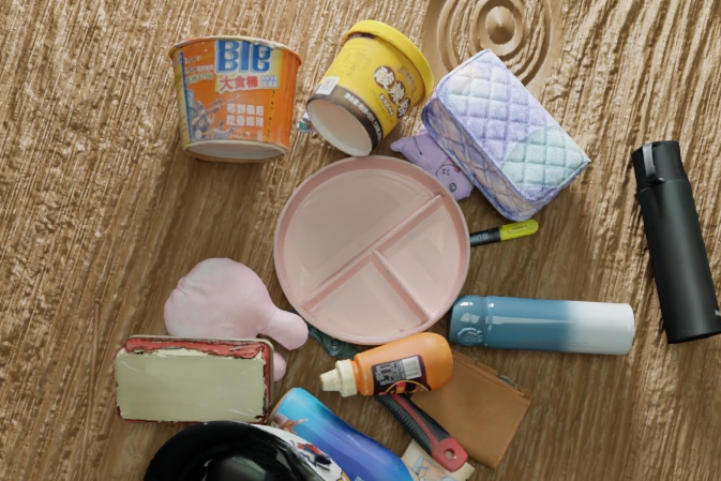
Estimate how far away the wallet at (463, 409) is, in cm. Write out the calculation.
Opposite edges: (417, 393), (496, 467)
Physical span ~ 12.8 cm
Span in pixels = sqrt((496 - 417)**2 + (467 - 393)**2) = 108 px
Focal length ~ 980 px
Distance = focal length * physical span / span in pixels = 980 * 12.8 / 108 = 116.1 cm
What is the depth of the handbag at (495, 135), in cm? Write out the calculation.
Opposite edges: (445, 75), (555, 196)
Physical span ~ 19.7 cm
Span in pixels = sqrt((555 - 445)**2 + (196 - 75)**2) = 164 px
Distance = focal length * physical span / span in pixels = 980 * 19.7 / 164 = 117.7 cm
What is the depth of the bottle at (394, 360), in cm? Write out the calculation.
Opposite edges: (319, 378), (453, 364)
Physical span ~ 15.2 cm
Span in pixels = sqrt((453 - 319)**2 + (378 - 364)**2) = 135 px
Distance = focal length * physical span / span in pixels = 980 * 15.2 / 135 = 110.3 cm
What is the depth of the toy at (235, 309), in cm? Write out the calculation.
Opposite edges: (163, 309), (307, 326)
Physical span ~ 16.6 cm
Span in pixels = sqrt((307 - 163)**2 + (326 - 309)**2) = 145 px
Distance = focal length * physical span / span in pixels = 980 * 16.6 / 145 = 112.2 cm
